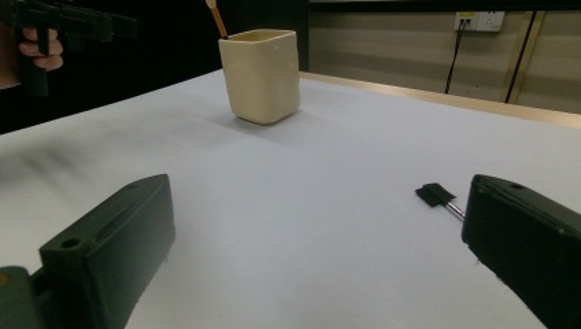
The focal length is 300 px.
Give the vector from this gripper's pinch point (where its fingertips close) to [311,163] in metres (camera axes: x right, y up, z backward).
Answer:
(0.014, 0.007, -0.205)

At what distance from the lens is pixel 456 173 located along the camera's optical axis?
27.9 centimetres

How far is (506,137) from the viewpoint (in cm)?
32.7

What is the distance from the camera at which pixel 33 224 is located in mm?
269

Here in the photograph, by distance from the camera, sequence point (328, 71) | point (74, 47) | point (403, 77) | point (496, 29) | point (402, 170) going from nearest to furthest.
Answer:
point (402, 170) → point (74, 47) → point (496, 29) → point (403, 77) → point (328, 71)

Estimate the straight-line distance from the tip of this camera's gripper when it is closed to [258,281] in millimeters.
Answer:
115

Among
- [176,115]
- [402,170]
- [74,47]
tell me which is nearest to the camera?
[402,170]

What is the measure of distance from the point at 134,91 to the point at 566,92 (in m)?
1.537

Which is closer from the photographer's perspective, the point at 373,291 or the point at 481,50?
the point at 373,291

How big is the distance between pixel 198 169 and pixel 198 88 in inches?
12.58

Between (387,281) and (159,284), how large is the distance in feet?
0.498

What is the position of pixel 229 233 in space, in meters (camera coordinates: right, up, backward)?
(-0.048, -0.056, -0.238)

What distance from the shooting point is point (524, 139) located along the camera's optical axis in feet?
1.049

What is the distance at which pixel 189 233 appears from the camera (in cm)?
24.2

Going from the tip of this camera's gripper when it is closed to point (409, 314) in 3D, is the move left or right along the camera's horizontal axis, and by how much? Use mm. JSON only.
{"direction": "right", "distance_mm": 59}

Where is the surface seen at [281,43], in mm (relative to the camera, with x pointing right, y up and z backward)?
(-10, 149, -366)

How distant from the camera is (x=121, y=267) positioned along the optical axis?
64mm

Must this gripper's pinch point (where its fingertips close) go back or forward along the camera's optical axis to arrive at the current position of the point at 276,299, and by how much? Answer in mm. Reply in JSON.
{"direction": "forward", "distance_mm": 73}

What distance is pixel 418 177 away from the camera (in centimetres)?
27.9

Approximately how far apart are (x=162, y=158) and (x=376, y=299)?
0.284m

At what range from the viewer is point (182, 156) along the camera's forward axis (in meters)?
0.353

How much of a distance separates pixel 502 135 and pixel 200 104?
432mm

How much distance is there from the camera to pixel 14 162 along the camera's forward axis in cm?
38.1

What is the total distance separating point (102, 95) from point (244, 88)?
1.877ft

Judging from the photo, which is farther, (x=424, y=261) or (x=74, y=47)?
(x=74, y=47)

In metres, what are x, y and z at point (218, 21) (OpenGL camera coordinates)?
(-0.091, 0.182, -0.377)
